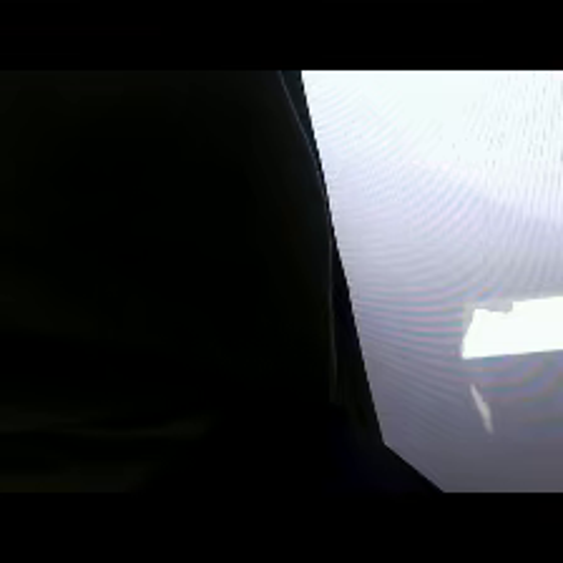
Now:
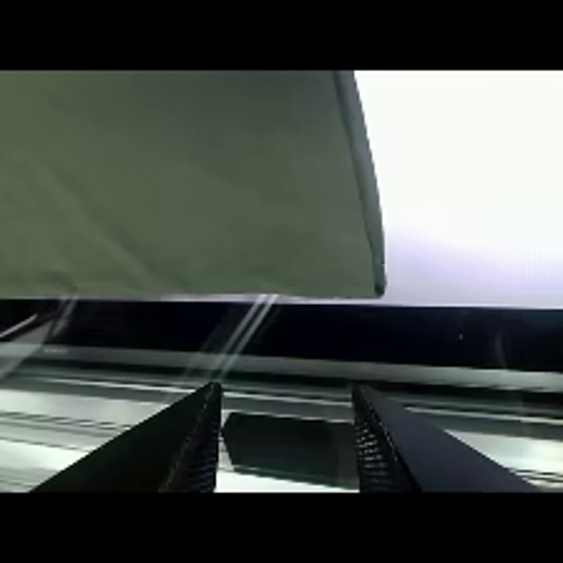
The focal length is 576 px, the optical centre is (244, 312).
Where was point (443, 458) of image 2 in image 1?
on the gripper
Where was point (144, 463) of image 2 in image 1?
on the gripper
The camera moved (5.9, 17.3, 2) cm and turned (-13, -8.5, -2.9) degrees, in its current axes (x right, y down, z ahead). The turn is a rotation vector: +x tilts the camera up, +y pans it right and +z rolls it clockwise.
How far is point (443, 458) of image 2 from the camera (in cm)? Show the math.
Match in image 1: it moves with the camera, so can't triangulate
Depth ≈ 11.4 cm
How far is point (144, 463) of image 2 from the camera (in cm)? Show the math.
Match in image 1: it moves with the camera, so can't triangulate
Depth ≈ 11.2 cm
